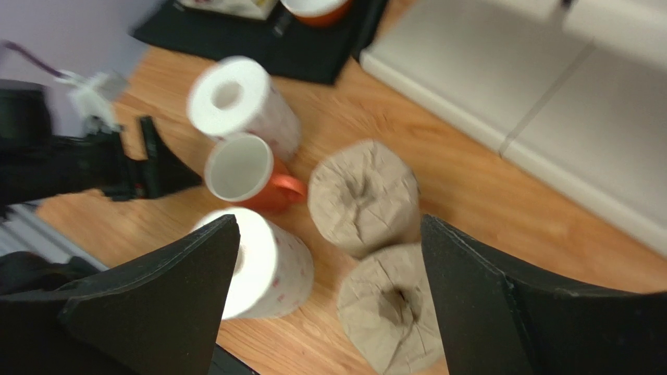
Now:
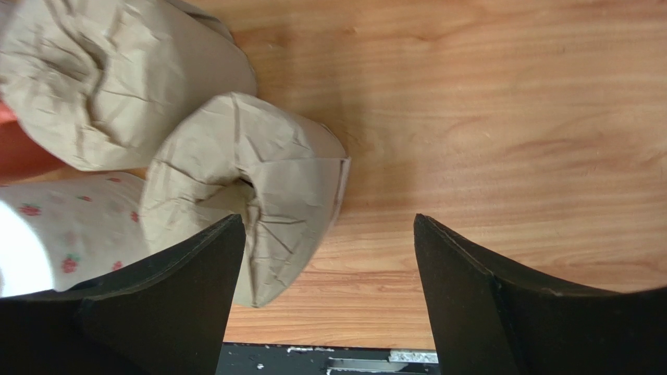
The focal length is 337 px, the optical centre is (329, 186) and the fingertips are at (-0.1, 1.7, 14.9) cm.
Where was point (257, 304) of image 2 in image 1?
[386, 374]
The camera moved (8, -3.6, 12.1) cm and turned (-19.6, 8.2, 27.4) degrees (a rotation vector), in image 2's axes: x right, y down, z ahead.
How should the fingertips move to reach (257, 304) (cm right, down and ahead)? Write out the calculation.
Match in image 1: (386, 374)
Lens distortion: small
Without the rotation = (386, 374) rotated by (19.6, -8.2, -27.4) degrees = (380, 214)
Parallax in x = 380 - 257 = 123 px
Pixels from centre = 380 - 329 = 51 px
Depth = (focal length * move right - pixels from centre * move ahead) / parallax = (337 * 8 - 51 * 12.1) / 123 = (2696 - 617.1) / 123 = 2078.9 / 123 = 16.9 cm
Right of the camera = (x - centre x) * depth / focal length = (257 - 329) * 16.9 / 337 = -3.6 cm
Down from the camera = (y - centre y) * depth / focal length = (304 - 186) * 16.9 / 337 = 5.9 cm
From the fingertips = (right, down, depth) - fingertips = (-3.6, 5.9, 16.9) - (-0.1, 1.7, 14.9) = (-3.5, 4.2, 2.0) cm
Is that point where the fingertips would close? no
